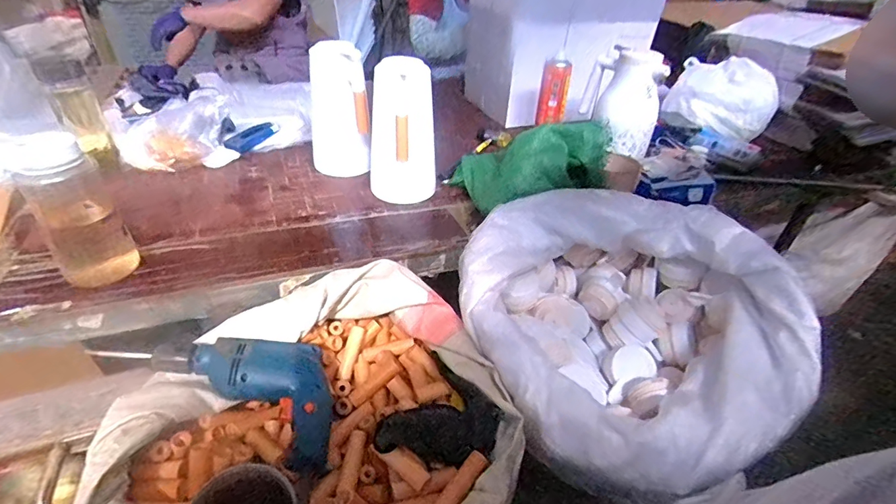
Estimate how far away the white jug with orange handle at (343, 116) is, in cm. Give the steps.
Opposite edges: (338, 40), (342, 177)
Physical size ≈ 28.8 cm
Size in pixels = sqrt((342 - 338)^2 + (177 - 40)^2) = 137 px
Focal length ≈ 450 px
Depth = focal length * physical size / size in pixels = 450 * 28.8 / 137 = 94.6 cm
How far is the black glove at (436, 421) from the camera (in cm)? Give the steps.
Opposite edges: (451, 370), (378, 452)
Physical size ≈ 13.8 cm
Size in pixels = sqrt((451 - 378)^2 + (452 - 370)^2) = 110 px
Depth = focal length * physical size / size in pixels = 450 * 13.8 / 110 = 56.5 cm
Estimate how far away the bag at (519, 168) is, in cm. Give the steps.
Opposite edges: (446, 183), (610, 143)
Physical size ≈ 32.6 cm
Size in pixels = sqrt((610 - 446)^2 + (183 - 143)^2) = 169 px
Depth = focal length * physical size / size in pixels = 450 * 32.6 / 169 = 86.8 cm
